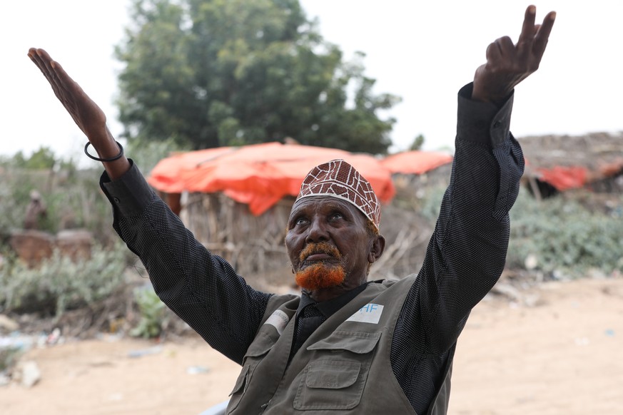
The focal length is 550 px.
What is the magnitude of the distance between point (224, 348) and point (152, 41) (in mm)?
16940

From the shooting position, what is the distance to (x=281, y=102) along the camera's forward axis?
680 inches

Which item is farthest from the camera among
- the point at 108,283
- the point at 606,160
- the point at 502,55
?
the point at 606,160

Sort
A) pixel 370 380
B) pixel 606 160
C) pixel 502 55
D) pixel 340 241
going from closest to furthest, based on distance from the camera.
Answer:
pixel 502 55 → pixel 370 380 → pixel 340 241 → pixel 606 160

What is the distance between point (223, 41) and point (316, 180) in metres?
16.8

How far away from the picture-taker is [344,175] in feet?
6.60

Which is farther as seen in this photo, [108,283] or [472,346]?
[108,283]

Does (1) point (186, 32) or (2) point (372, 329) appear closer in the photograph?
(2) point (372, 329)

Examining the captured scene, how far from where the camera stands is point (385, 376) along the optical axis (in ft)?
5.15

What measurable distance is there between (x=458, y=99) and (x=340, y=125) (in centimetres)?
1653

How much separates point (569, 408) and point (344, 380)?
3.52 meters

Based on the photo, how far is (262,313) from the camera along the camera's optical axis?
2.19 metres

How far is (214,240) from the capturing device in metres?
8.92

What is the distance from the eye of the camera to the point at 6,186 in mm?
11227

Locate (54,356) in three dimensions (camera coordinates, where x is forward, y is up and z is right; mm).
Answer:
(6504, -1765, -3047)

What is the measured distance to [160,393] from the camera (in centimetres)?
525

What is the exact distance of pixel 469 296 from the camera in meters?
1.51

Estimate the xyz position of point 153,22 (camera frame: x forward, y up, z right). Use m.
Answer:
(18.89, 6.38, -5.43)

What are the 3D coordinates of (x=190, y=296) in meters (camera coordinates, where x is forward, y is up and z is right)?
(1.96, -0.32, -0.43)

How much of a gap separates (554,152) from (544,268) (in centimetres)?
685

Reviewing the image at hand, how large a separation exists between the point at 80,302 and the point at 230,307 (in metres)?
6.67

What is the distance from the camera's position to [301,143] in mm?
17672

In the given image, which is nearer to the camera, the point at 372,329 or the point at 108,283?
the point at 372,329
